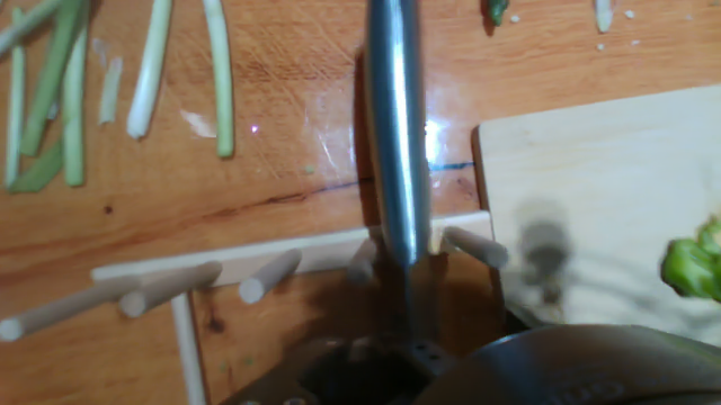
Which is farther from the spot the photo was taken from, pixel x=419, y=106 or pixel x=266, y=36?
pixel x=266, y=36
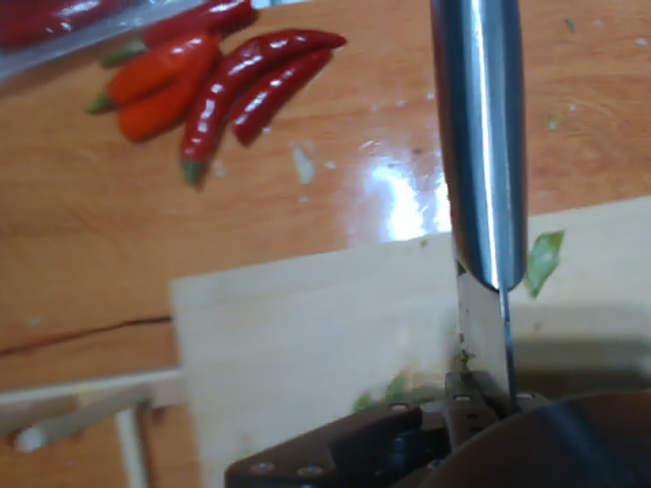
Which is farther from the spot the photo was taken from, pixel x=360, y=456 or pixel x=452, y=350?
pixel x=452, y=350
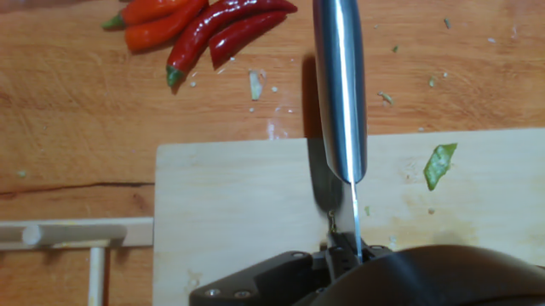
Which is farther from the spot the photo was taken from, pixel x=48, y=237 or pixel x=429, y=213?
pixel x=429, y=213
